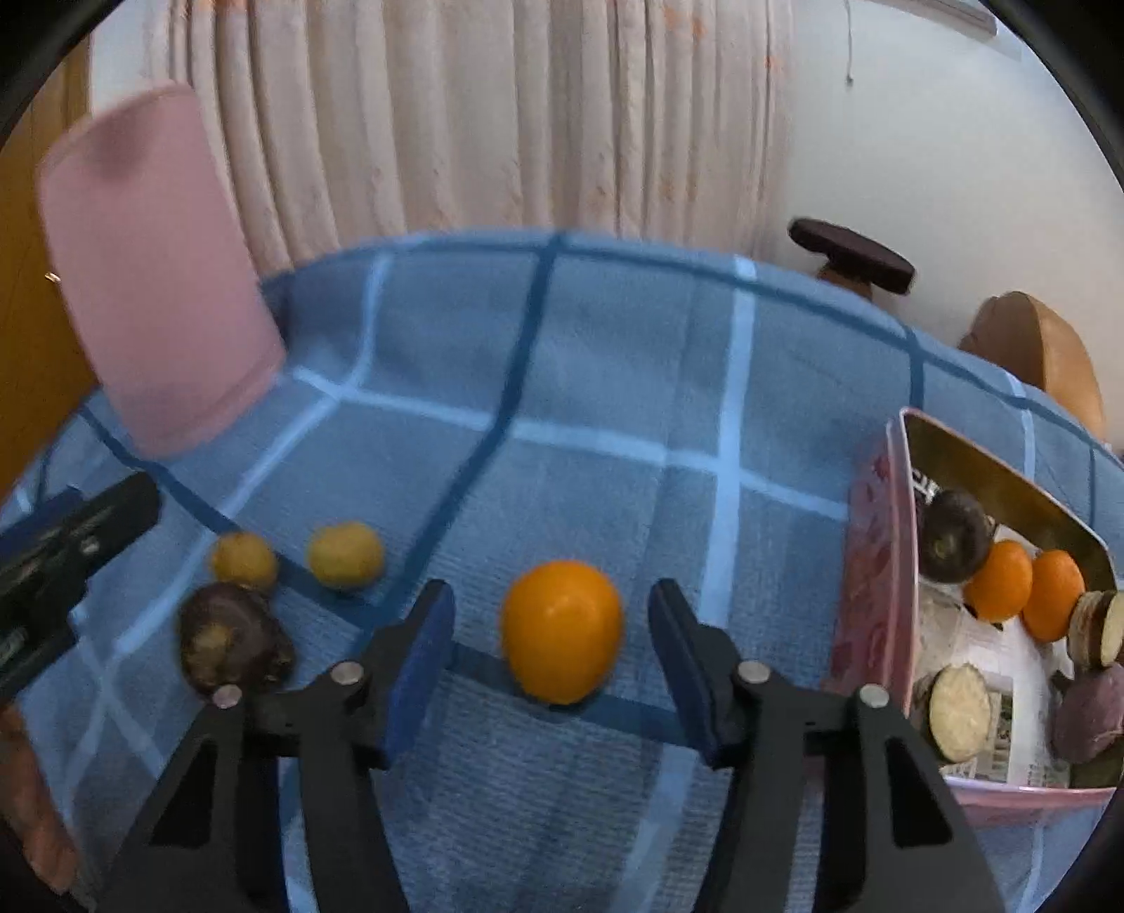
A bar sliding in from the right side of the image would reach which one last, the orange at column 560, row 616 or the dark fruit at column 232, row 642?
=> the dark fruit
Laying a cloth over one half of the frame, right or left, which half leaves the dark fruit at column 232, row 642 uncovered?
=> right
